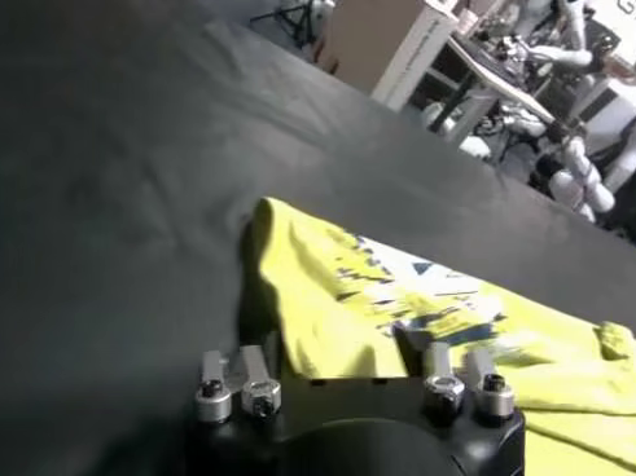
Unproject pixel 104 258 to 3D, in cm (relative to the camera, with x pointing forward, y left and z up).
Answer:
(19.0, 9.5, -0.9)

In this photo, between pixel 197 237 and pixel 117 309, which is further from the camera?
pixel 197 237

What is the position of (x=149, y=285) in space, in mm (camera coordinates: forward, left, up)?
(195, 77, -22)

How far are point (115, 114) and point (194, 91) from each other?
0.07m

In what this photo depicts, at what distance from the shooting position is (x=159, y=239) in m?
0.21

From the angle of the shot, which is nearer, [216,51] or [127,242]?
[127,242]

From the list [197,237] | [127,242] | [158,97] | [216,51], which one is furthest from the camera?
[216,51]

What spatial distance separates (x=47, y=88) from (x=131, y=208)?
3.56 inches

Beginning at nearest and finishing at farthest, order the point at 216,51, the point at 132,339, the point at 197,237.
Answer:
the point at 132,339 → the point at 197,237 → the point at 216,51

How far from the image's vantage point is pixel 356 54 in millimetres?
1264

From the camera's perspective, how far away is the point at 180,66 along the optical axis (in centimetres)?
30.9

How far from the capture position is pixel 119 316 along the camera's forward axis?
18.0 cm

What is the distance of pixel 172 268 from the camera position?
0.677ft

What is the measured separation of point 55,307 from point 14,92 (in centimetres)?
12.8

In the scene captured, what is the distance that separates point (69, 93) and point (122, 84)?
3.4cm

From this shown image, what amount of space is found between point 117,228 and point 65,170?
0.134 ft

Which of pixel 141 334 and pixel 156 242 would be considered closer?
pixel 141 334

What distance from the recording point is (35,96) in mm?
227

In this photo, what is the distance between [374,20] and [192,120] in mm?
1044

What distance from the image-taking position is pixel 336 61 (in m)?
1.32

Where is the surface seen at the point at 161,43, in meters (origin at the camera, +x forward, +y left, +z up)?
(0.313, 0.115, 0.143)

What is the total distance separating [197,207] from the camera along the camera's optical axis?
0.24m

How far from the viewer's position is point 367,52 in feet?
4.07
